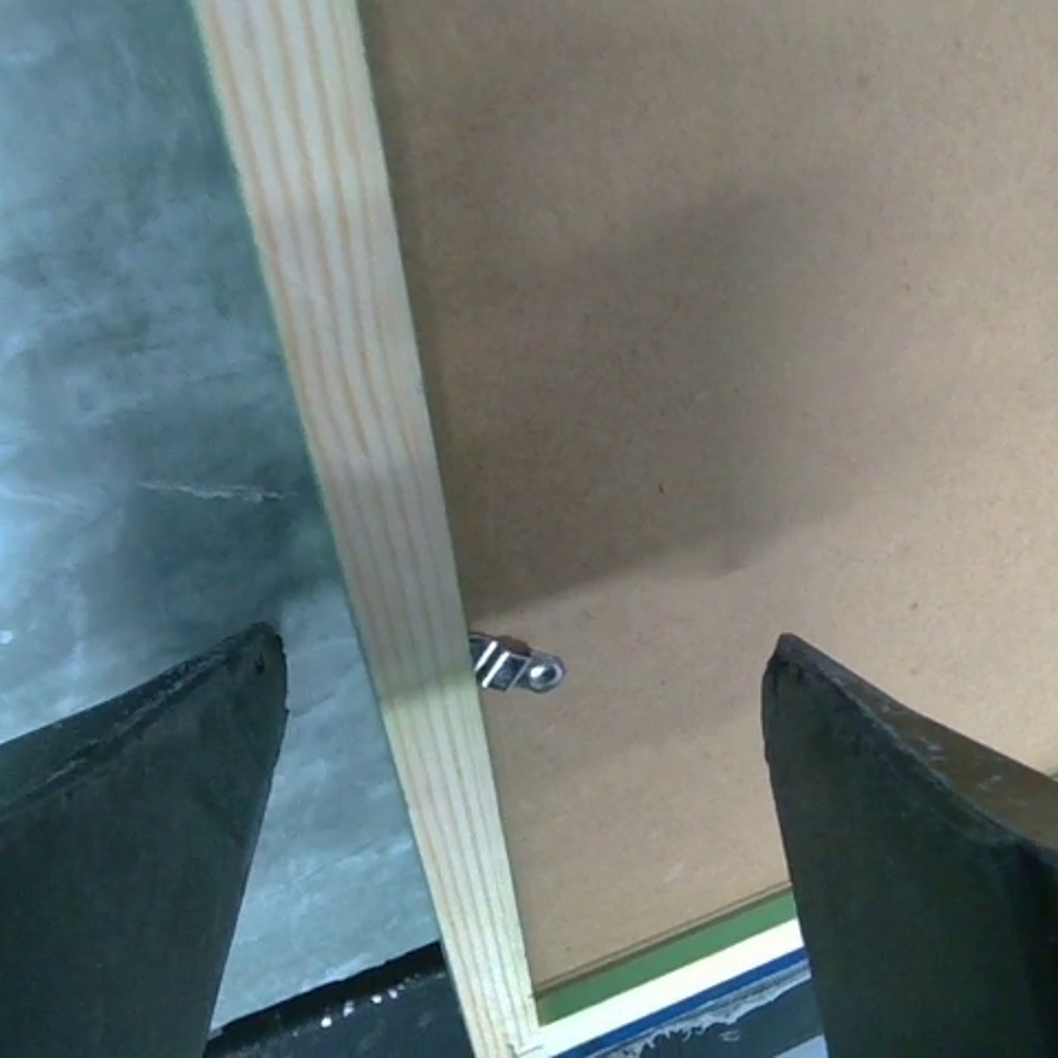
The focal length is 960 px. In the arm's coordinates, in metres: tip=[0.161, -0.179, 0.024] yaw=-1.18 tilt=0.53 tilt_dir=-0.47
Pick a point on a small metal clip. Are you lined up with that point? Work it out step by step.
Small metal clip: pixel (514, 666)
Where the gripper would land: (501, 613)
Error right in the picture ~ 0.002 m
Error up in the picture ~ -0.012 m
Picture right, in the arm's axes = (cos(yaw), sin(yaw)) = (cos(-1.18), sin(-1.18)) = (0.381, -0.925)
Picture up, in the arm's axes = (-sin(yaw), cos(yaw)) = (0.925, 0.381)
Move = error right * picture right + error up * picture up = 0.002 * (0.381, -0.925) + (-0.012) * (0.925, 0.381) = (-0.010, -0.006) m
Goal = tip + move = (0.161, -0.179) + (-0.010, -0.006) = (0.151, -0.185) m
Length of the move = sqrt((-0.010)**2 + (-0.006)**2) = 0.012 m
Lined up (within 0.02 m)? 0.012 < 0.02, so yes
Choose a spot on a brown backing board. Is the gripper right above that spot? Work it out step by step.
Brown backing board: pixel (957, 309)
Where the gripper would land: (501, 613)
Error right in the picture ~ 0.079 m
Error up in the picture ~ 0.043 m
Picture right, in the arm's axes = (cos(yaw), sin(yaw)) = (cos(-1.18), sin(-1.18)) = (0.381, -0.925)
Picture up, in the arm's axes = (-sin(yaw), cos(yaw)) = (0.925, 0.381)
Move = error right * picture right + error up * picture up = 0.079 * (0.381, -0.925) + 0.043 * (0.925, 0.381) = (0.070, -0.057) m
Goal = tip + move = (0.161, -0.179) + (0.070, -0.057) = (0.231, -0.236) m
Length of the move = sqrt(0.070**2 + (-0.057)**2) = 0.090 m
Lined up (within 0.02 m)? 0.090 >= 0.02, so no
